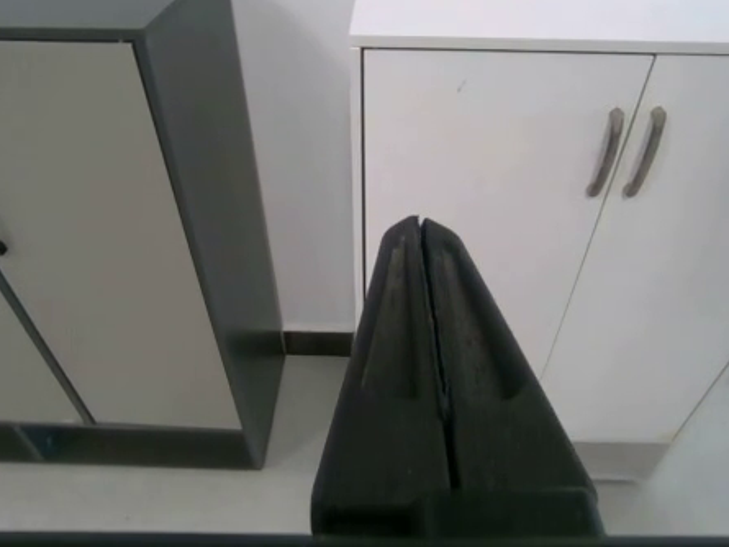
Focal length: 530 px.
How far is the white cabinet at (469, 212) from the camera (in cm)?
44.5
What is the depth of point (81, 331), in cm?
56.8
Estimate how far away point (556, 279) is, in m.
0.49
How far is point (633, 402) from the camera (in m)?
0.62
